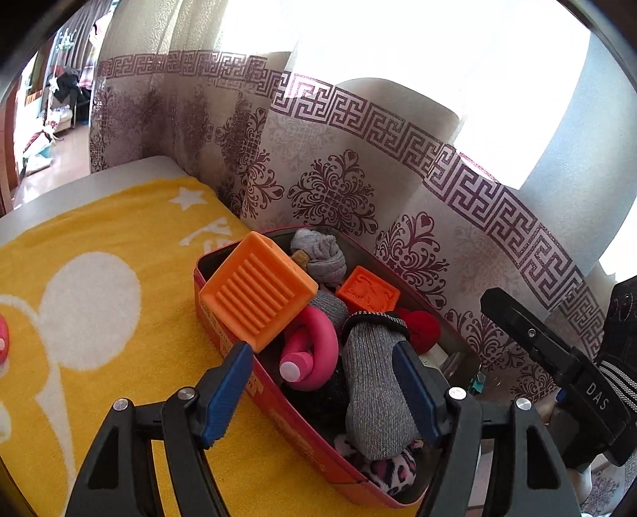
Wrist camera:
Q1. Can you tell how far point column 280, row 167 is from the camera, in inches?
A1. 10.1 inches

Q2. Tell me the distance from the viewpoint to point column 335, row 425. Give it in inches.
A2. 6.0 inches

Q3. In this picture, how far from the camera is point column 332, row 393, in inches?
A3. 6.0 inches

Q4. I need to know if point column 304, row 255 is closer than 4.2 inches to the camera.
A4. no

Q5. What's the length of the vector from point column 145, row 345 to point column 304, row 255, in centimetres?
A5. 16.5 centimetres

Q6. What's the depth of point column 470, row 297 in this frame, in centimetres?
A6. 22.3 centimetres

